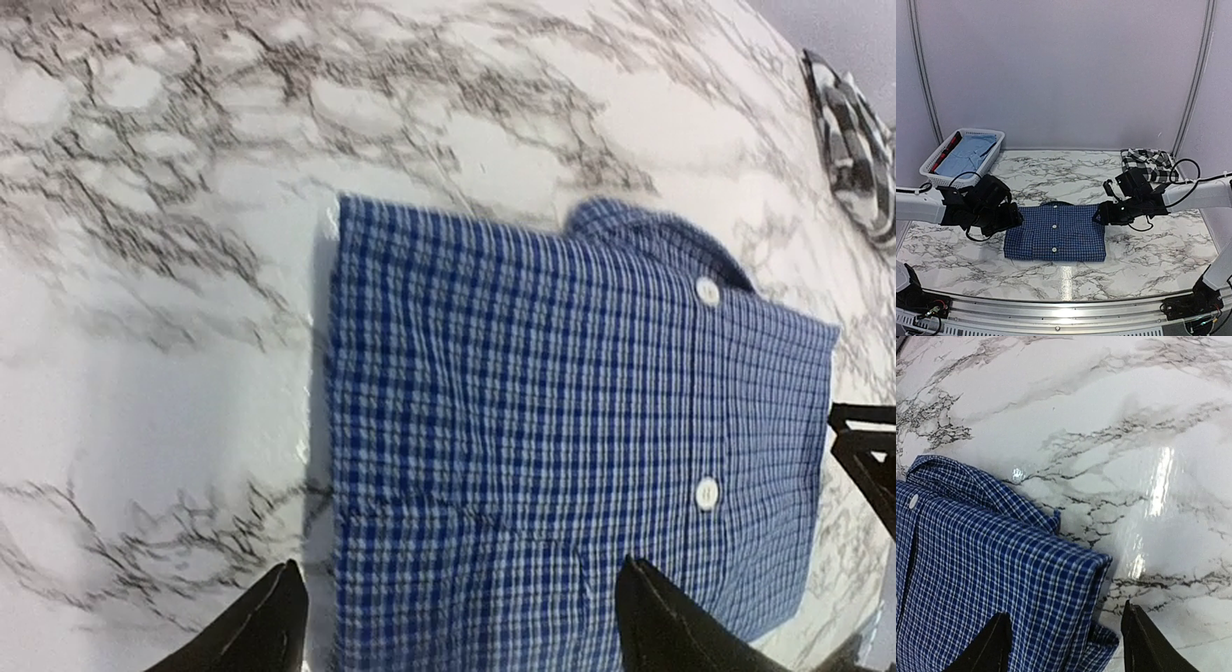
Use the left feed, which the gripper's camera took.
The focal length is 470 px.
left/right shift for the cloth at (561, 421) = right by 3.5 centimetres
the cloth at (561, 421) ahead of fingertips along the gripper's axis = 7.2 centimetres
